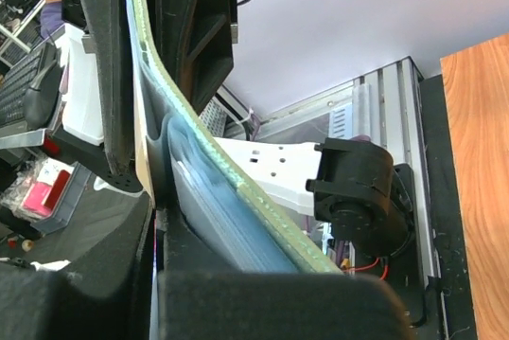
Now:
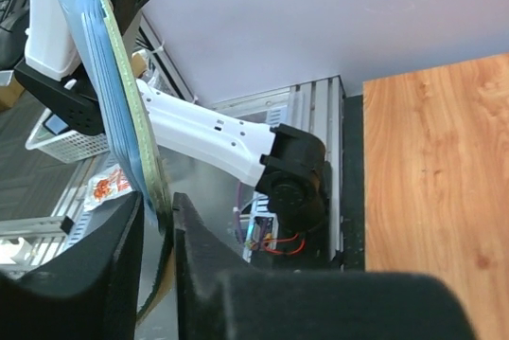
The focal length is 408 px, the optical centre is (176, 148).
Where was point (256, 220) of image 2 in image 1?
[330, 243]
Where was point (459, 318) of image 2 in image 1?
on the gripper
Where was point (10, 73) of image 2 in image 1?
[43, 132]
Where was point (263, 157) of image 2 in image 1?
[309, 183]
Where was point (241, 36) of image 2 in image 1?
[284, 37]
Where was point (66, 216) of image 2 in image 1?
hidden
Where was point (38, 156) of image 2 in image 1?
hidden
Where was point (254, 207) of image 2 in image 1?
[325, 233]
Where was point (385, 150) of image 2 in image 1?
[479, 139]
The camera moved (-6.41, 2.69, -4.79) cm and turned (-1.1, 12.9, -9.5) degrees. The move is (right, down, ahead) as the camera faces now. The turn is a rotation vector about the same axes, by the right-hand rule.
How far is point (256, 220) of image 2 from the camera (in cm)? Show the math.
Match in image 1: (330, 243)
Lens distortion: small
Without the rotation = (330, 243) rotated by (1.1, -12.9, 9.5) degrees = (216, 245)
Parallax in x = 216 - 256 = -40 px
Pixels from centre = 216 - 176 = 40 px
Depth = (focal length × move right - pixels from centre × move ahead) / parallax = (408 × (-6.41) - 40 × (-4.79)) / (-40) = (-2615.28 - (-191.6)) / (-40) = -2423.68 / (-40) = 60.6 cm
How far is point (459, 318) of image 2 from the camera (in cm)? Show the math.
Match in image 1: it moves with the camera, so can't triangulate
Estimated depth ≈ 3.2 cm
